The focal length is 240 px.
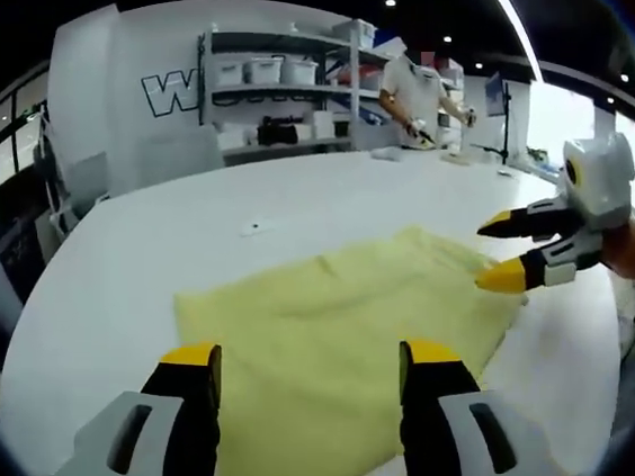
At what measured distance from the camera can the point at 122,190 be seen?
1761mm

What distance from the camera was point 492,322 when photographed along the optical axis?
0.606ft

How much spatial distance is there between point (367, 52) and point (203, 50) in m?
1.756

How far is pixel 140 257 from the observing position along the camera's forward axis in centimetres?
29.8

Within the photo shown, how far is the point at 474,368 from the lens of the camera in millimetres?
144

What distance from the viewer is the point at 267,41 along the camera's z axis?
1.700 meters

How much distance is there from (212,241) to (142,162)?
92.3 centimetres

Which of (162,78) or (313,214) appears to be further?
(162,78)

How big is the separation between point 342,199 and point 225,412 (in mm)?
439

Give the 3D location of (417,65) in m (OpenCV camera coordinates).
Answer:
(0.648, -1.110, 1.149)

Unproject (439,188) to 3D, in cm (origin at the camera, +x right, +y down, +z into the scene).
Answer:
(34.3, -13.9, 60.1)

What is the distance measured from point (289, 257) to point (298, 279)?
2.18 inches

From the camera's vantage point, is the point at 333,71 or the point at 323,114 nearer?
the point at 323,114

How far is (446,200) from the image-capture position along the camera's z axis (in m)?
0.511

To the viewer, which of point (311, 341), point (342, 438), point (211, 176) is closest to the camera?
point (342, 438)

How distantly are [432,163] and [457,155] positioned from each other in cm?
38.1

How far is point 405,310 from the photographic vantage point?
0.214 meters

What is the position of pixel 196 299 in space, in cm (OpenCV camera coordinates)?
(-12.7, 6.5, 22.4)

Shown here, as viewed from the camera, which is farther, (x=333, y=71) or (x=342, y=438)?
(x=333, y=71)

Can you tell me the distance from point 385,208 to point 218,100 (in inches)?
93.56

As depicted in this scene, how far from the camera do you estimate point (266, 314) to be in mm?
206

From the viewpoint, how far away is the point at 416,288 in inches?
9.45

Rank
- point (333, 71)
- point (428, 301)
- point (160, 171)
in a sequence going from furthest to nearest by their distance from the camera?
point (333, 71) → point (160, 171) → point (428, 301)
